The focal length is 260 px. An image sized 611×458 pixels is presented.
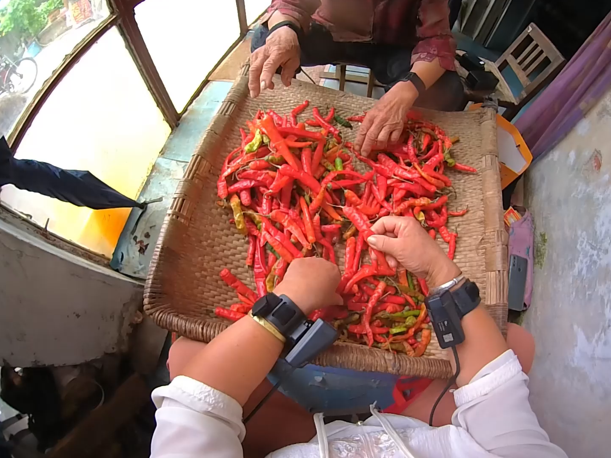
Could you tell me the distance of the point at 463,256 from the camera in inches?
17.09

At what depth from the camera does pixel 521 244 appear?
1.960ft

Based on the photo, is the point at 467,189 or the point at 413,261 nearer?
the point at 413,261

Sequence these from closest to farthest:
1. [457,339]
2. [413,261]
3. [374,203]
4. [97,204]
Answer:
[457,339], [413,261], [374,203], [97,204]

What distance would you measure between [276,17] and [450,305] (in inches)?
24.06

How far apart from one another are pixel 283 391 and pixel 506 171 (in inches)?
36.70

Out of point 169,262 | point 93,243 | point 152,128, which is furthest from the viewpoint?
point 152,128

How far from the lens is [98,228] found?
662 millimetres

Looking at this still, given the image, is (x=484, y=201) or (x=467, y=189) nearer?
(x=484, y=201)

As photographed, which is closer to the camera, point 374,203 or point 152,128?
point 374,203

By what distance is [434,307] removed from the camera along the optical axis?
25.6 cm

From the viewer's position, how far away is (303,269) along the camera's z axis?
13.72 inches

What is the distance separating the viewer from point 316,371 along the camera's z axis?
2.197 feet

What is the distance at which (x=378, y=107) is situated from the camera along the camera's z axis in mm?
457

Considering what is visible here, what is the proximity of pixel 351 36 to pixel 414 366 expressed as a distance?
80.2 cm

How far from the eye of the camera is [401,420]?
0.333m

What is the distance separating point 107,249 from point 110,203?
17.7 centimetres

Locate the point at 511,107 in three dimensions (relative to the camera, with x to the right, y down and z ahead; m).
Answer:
(0.765, -0.466, 0.675)

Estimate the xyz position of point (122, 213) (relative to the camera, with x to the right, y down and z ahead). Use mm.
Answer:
(-653, -55, 766)

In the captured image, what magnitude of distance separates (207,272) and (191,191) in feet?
0.447

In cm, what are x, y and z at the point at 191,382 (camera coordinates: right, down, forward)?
(-12.6, 16.4, 22.9)

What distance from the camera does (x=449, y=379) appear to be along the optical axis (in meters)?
0.295

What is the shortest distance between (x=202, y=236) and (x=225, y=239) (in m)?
0.045
